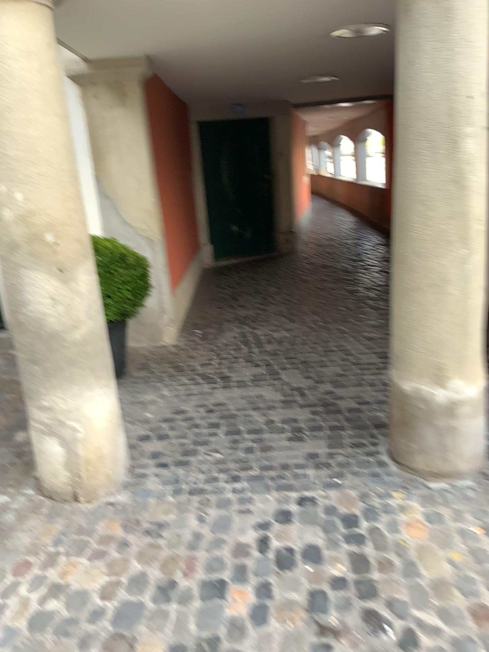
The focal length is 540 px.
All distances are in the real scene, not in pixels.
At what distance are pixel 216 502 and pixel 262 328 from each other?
93.9 inches

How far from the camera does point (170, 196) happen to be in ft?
15.4

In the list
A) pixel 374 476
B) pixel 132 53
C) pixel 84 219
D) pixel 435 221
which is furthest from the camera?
pixel 132 53

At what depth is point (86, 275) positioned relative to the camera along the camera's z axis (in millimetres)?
2324

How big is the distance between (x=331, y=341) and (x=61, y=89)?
9.03ft

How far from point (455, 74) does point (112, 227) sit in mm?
2842

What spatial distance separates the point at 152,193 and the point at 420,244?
99.2 inches

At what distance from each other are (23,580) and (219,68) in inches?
152

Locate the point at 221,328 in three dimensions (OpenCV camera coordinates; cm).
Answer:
(-21, 4, 474)

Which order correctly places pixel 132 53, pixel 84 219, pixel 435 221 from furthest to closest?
pixel 132 53, pixel 84 219, pixel 435 221

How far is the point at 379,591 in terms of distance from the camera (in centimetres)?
187

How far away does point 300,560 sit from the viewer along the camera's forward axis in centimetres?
204

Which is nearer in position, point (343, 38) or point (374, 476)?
point (374, 476)

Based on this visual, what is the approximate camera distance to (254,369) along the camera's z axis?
3.83 meters

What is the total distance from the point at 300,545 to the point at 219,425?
1.07 meters

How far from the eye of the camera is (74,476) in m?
2.48

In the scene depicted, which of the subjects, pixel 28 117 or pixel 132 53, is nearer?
pixel 28 117

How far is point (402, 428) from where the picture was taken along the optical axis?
2.48m

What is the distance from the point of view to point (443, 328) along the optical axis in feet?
7.47

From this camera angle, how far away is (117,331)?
3.66 m

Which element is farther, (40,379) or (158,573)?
(40,379)

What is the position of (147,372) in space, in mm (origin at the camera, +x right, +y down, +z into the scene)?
(-701, 343, 3898)

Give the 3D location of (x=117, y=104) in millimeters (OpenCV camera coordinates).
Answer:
(-939, -1608, 3977)
